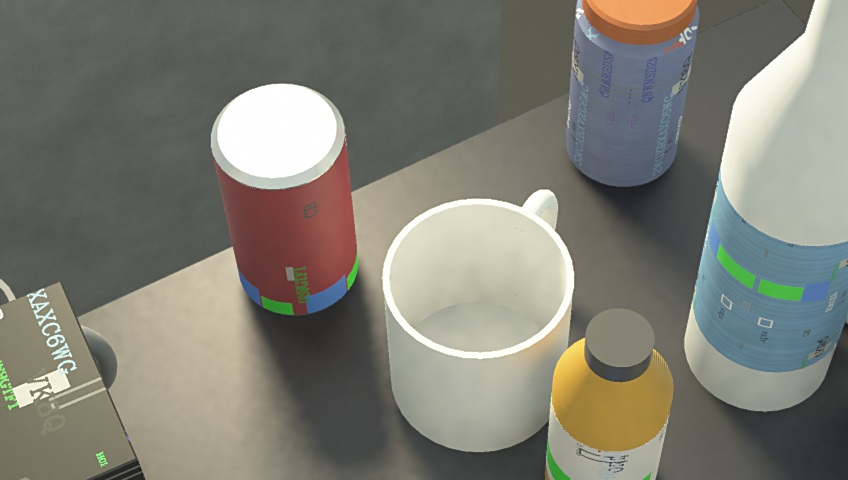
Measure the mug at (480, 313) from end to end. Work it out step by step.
Physical size ≈ 12.9 cm
Edges: (471, 199), (492, 450)
Size in the image = √((492 − 471)² + (450 − 199)²) = 252 px
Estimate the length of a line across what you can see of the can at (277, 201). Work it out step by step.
Physical size ≈ 6.4 cm
Edges: (225, 212), (350, 187)
Size in the image = √((350 − 225)² + (212 − 187)²) = 127 px
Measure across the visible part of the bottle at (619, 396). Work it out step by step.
Physical size ≈ 5.3 cm
Edges: (552, 391), (671, 401)
Size in the image = √((671 − 552)² + (401 − 391)²) = 119 px
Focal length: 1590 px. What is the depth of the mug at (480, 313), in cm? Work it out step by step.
Depth = focal length × physical size ÷ size in the image = 1590 × 12.9 ÷ 252 = 81.4 cm
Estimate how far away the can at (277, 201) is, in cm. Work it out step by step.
Depth = focal length × physical size ÷ size in the image = 1590 × 6.4 ÷ 127 = 80.1 cm
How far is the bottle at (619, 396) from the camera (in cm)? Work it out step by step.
Depth = focal length × physical size ÷ size in the image = 1590 × 5.3 ÷ 119 = 70.8 cm
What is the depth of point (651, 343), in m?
0.691
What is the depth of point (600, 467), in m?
0.736
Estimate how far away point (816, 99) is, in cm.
64.9
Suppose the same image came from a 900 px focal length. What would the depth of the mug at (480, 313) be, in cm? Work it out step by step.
Depth = focal length × physical size ÷ size in the image = 900 × 12.9 ÷ 252 = 46.1 cm
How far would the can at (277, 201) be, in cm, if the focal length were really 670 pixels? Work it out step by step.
Depth = focal length × physical size ÷ size in the image = 670 × 6.4 ÷ 127 = 33.8 cm
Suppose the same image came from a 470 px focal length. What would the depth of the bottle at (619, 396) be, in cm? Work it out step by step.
Depth = focal length × physical size ÷ size in the image = 470 × 5.3 ÷ 119 = 20.9 cm
